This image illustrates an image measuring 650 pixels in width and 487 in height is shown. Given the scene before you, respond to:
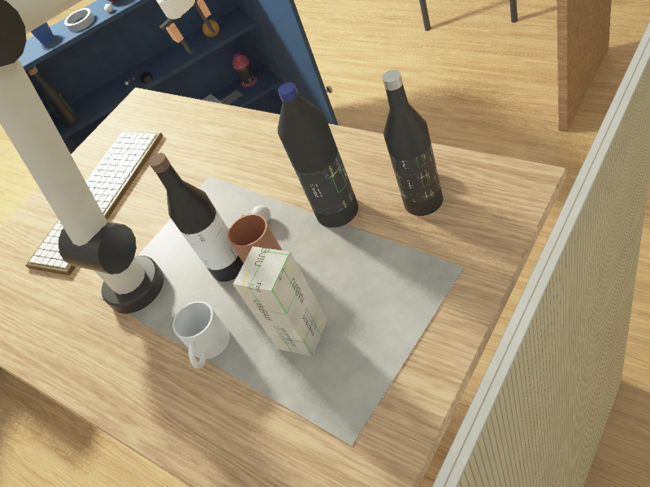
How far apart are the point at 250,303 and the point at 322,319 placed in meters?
0.16

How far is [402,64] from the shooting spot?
2808 mm

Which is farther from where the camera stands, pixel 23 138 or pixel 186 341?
pixel 186 341

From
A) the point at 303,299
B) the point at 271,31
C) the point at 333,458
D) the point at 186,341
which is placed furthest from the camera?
the point at 271,31

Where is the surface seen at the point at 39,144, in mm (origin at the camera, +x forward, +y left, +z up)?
(1020, 455, 159)

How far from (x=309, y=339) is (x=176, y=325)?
0.24 m

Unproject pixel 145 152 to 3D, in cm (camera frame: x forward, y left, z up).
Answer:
(157.1, 44.0, 22.4)

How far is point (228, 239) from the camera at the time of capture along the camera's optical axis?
3.839 feet

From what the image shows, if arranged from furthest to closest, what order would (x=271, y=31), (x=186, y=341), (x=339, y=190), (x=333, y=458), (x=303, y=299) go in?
1. (x=271, y=31)
2. (x=339, y=190)
3. (x=186, y=341)
4. (x=303, y=299)
5. (x=333, y=458)

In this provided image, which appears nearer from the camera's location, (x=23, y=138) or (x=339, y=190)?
(x=23, y=138)

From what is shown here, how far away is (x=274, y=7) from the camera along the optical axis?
203.8 centimetres

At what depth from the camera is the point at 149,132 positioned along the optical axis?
1618 mm

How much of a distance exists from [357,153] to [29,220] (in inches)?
32.33

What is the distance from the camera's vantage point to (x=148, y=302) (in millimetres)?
1261

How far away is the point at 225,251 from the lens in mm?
1194

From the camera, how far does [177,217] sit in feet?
3.64

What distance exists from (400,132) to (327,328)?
1.174 ft

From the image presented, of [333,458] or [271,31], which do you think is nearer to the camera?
[333,458]

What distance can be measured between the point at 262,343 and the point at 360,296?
7.60 inches

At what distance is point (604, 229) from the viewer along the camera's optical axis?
2.826ft

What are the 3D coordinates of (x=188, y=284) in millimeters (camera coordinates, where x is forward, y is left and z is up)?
(1273, 271, -82)

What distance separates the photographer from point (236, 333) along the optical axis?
1.17 m

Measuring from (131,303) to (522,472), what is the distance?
2.560 feet
